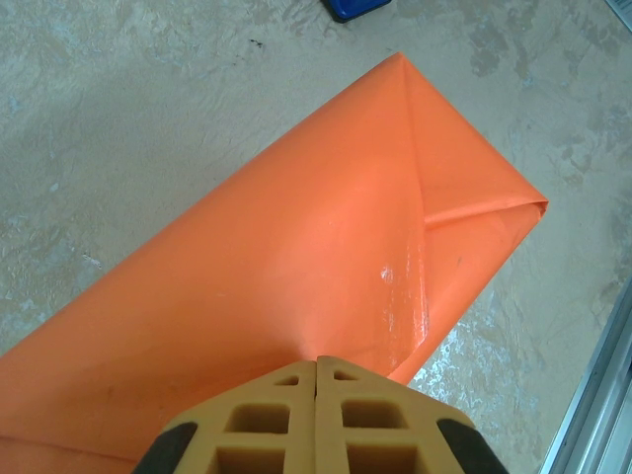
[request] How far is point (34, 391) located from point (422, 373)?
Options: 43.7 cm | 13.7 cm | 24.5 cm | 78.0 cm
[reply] 24.5 cm
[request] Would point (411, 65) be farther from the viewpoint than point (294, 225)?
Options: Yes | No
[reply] Yes
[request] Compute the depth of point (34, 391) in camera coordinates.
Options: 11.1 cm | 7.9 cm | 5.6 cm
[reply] 7.9 cm
